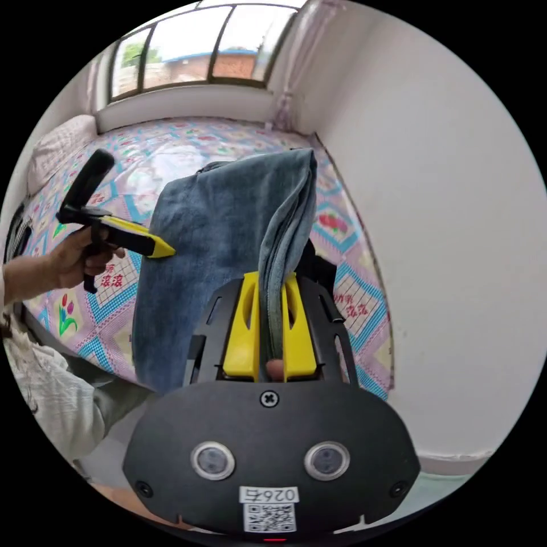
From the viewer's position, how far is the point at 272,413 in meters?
0.041

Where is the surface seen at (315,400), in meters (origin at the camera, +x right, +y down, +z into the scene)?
(0.014, 0.041, 0.044)

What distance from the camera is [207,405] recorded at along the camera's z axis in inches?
1.66

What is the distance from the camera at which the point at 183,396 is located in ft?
0.143

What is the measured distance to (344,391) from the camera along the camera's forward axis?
46 millimetres

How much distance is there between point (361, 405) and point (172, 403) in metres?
0.067

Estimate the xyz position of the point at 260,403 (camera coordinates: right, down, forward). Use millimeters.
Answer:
(-4, 41, 44)

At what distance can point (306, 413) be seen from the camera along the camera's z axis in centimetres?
4.1

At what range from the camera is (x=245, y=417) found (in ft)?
0.130

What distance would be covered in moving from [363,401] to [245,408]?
4.1cm

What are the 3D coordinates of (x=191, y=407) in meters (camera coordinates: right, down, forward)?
(-0.028, 0.044, 0.041)

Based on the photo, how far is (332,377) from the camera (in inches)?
2.18

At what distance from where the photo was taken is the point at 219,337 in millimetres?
73

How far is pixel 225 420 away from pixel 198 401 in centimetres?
1.2

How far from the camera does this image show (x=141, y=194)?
0.500 meters

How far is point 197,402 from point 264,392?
24 mm
